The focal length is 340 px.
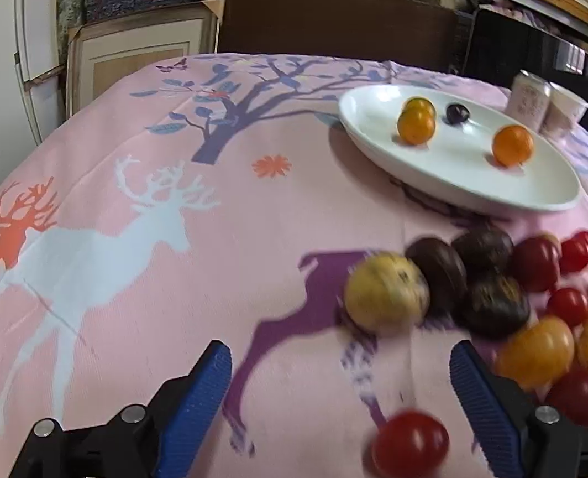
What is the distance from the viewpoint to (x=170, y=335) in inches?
6.22

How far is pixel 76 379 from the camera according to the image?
131 mm

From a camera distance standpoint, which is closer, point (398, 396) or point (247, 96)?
point (398, 396)

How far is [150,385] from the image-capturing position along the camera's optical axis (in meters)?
0.136

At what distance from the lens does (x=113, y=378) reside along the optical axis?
13.5 centimetres

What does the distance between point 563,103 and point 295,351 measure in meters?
0.524

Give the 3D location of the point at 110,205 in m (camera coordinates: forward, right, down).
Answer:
(0.225, -0.136, -0.026)

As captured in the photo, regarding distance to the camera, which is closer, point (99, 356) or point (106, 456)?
point (106, 456)

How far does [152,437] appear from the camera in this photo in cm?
6.7

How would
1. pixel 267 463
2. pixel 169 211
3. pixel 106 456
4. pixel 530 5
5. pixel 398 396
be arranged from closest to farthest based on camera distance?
pixel 106 456 → pixel 267 463 → pixel 398 396 → pixel 169 211 → pixel 530 5

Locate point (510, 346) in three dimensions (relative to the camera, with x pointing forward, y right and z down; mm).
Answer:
(129, 99, 49)

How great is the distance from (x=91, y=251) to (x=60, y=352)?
72mm

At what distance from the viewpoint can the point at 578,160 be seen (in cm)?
36.0

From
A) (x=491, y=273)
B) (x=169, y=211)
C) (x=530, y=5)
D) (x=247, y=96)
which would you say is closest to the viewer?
(x=491, y=273)

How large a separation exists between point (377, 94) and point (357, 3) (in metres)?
0.878

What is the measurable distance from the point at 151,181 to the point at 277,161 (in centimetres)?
10.7

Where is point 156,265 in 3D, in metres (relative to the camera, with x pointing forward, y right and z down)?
(0.192, -0.083, 0.015)

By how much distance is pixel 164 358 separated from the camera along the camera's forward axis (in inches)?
5.84

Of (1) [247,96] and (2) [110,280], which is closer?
(2) [110,280]

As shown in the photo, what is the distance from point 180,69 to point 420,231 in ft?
1.645

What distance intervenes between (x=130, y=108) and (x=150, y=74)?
17.0 cm

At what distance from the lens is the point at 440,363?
0.151 m

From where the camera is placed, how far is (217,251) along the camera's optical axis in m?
0.205
